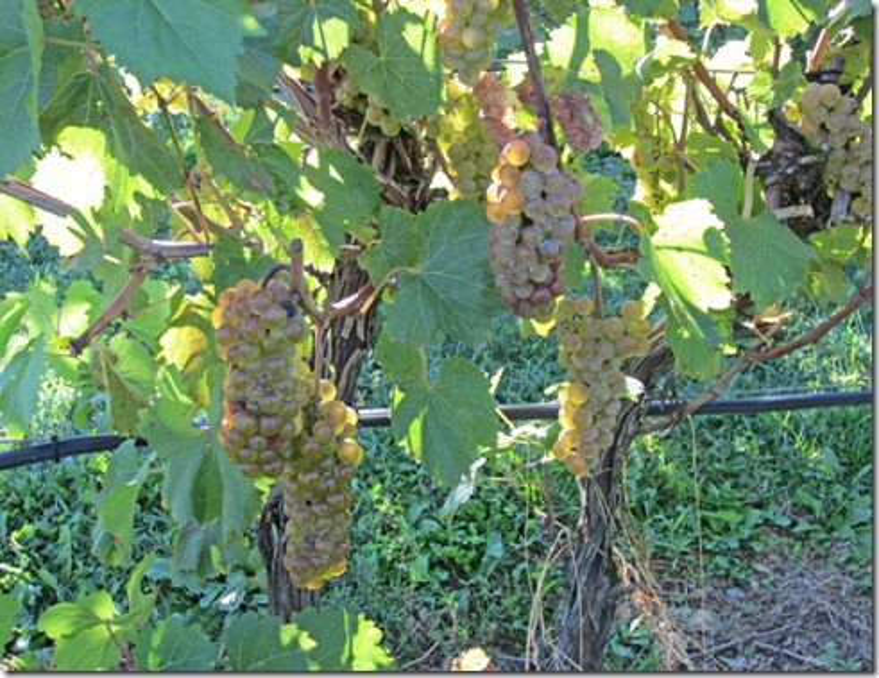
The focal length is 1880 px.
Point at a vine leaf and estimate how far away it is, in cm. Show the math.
Location: (197, 471)
Endpoints: (162, 381), (224, 542)
Size in the image = √((224 - 162)² + (542 - 381)²) = 173 px
Actual size ≈ 11.0 cm
Depth = focal length × actual size / size in the image = 1880 × 11.0 / 173 = 119.5 cm
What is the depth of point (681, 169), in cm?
128.0
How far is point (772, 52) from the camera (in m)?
1.291
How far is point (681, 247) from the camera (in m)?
1.128
